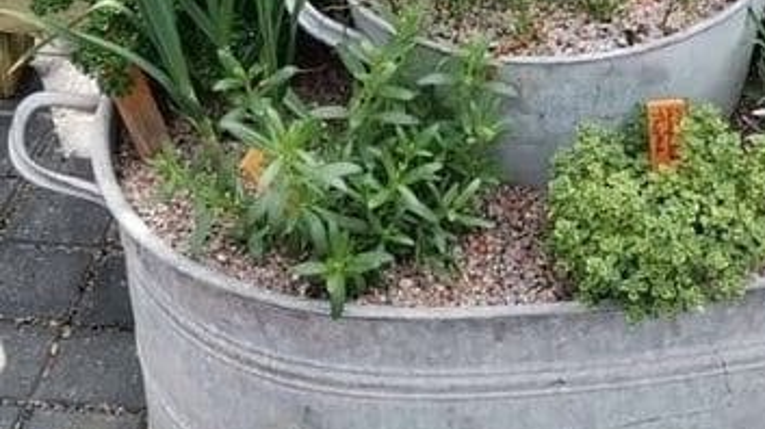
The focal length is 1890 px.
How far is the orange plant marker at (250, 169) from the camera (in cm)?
238.7
